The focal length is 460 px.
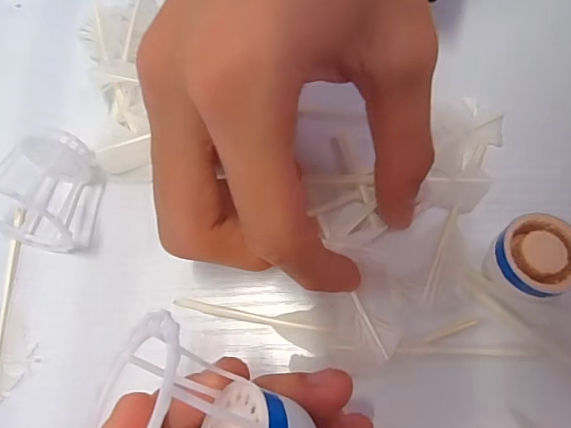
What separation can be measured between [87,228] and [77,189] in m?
0.017

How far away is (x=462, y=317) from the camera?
0.162 meters

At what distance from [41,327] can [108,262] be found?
33 mm

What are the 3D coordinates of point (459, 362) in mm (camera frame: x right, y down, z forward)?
(59, 51, 157)

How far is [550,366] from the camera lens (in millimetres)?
153

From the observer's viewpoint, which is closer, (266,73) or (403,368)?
(266,73)

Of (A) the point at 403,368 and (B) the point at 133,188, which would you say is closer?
(A) the point at 403,368

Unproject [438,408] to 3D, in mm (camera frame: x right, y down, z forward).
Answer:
(51, 65, 155)

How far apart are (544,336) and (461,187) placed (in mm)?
58

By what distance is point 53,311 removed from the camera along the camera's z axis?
0.569 feet

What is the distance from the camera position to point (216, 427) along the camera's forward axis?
11.5 centimetres

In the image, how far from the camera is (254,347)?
6.65 inches

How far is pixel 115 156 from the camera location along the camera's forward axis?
0.182m

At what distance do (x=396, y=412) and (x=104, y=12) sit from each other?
7.82 inches

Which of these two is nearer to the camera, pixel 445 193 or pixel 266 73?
pixel 266 73

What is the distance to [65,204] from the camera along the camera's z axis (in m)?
0.185

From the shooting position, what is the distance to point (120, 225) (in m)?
0.183

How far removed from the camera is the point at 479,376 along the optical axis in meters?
0.156

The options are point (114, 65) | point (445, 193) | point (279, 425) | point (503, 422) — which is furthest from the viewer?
point (114, 65)

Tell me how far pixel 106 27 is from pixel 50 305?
11.7cm

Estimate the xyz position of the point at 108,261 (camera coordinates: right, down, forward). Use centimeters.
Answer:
(-6.8, 1.8, 17.8)

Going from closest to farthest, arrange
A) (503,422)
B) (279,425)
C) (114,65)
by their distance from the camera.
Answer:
(279,425), (503,422), (114,65)

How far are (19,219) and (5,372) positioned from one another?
0.057m
